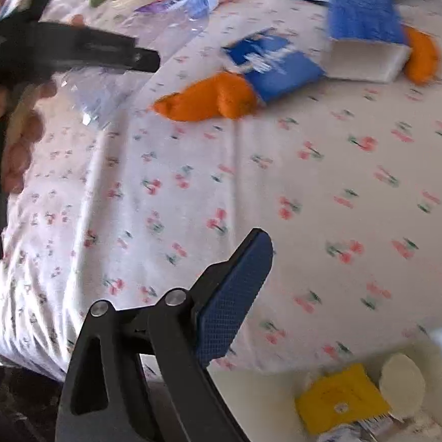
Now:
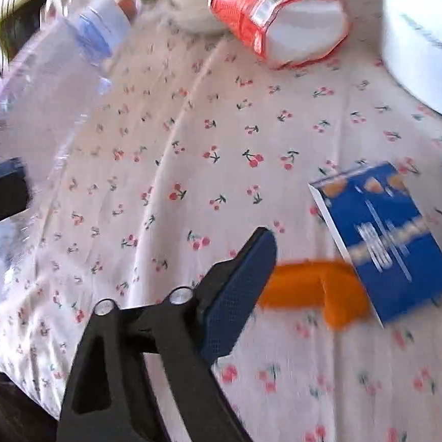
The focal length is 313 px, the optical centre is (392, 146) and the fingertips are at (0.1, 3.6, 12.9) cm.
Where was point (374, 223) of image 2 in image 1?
[257, 52]
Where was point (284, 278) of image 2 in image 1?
[190, 92]
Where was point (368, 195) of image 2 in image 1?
[255, 42]
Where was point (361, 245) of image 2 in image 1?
[247, 63]
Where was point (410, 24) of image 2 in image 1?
out of view
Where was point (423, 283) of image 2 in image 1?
[296, 77]
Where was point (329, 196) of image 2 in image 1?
[228, 48]
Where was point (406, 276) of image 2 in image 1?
[281, 72]
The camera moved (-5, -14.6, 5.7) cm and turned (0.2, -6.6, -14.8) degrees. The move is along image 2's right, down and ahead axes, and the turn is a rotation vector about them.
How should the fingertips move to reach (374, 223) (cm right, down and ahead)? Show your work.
In image 1: (257, 52)
Lens distortion: too large to triangulate
Depth by eye ≈ 18.6 cm
Right of the camera = (x - centre x) * depth / focal length = (374 - 392) * 18.6 / 313 = -1.1 cm
Down from the camera = (y - centre y) * depth / focal length = (223 - 146) * 18.6 / 313 = 4.6 cm
From the fingertips = (right, down, depth) - fingertips = (-1.1, 4.6, 18.6) - (0.1, 3.6, 12.9) = (-1.2, 1.0, 5.7) cm
Between the fingers? no
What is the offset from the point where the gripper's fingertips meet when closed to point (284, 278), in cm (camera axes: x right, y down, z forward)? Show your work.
In image 1: (190, 92)
Lens distortion: too large to triangulate
Depth by eye ≈ 15.1 cm
Right of the camera ≈ -5.8 cm
Down from the camera ≈ 7.1 cm
From the fingertips = (right, down, depth) - fingertips = (-5.8, 7.1, 15.1) - (0.1, 3.6, 12.9) = (-5.9, 3.5, 2.2) cm
Between the fingers? no
